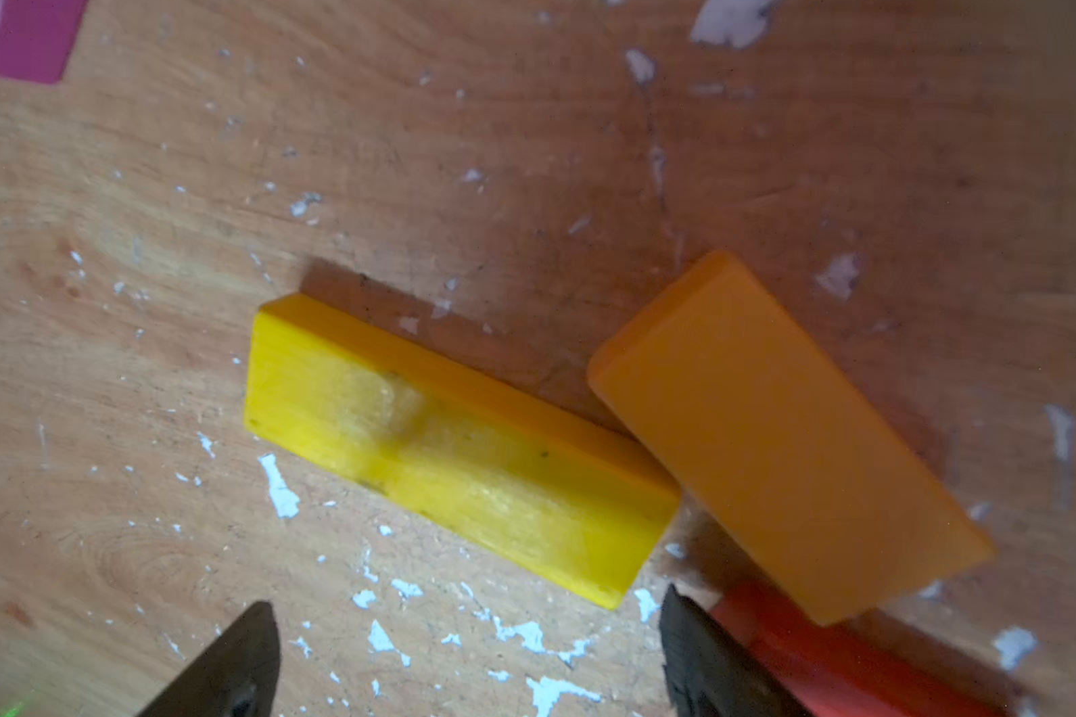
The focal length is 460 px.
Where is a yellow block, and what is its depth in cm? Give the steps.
Location: (535, 483)
Edges: (252, 342), (655, 542)
Size in pixels = sqrt((655 - 252)**2 + (542 - 342)**2) = 450 px
Real size ~ 9.0 cm
Depth = focal length * real size / size in pixels = 460 * 9.0 / 450 = 9.2 cm
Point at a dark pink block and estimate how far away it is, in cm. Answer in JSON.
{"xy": [8, 15], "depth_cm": 9.0}
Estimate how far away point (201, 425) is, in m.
0.133
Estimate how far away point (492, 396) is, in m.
0.093
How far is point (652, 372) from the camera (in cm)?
7.6
